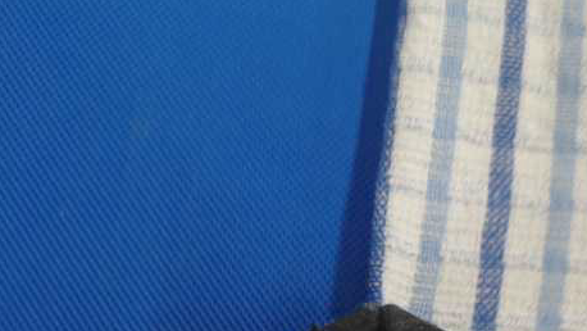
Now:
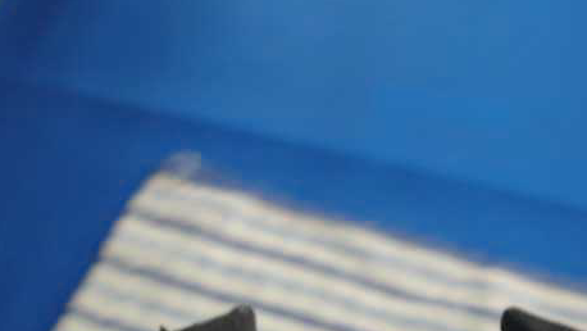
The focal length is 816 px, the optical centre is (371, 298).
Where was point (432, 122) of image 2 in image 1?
out of view
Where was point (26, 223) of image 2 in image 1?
out of view
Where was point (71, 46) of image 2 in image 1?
out of view
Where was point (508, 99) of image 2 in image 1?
out of view
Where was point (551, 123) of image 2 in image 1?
out of view
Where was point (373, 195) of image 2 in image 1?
out of view
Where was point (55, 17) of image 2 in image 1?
out of view
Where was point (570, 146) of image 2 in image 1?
out of view
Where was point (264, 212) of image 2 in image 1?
out of view
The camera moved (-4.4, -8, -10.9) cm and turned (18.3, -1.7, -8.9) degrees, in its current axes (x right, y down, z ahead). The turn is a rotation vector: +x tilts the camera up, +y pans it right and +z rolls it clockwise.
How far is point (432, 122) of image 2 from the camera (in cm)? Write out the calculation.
Same point in image 1: out of view, so can't triangulate
Estimated depth: about 37.3 cm
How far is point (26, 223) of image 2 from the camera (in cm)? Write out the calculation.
Same point in image 1: out of view, so can't triangulate
Estimated depth: about 33.8 cm
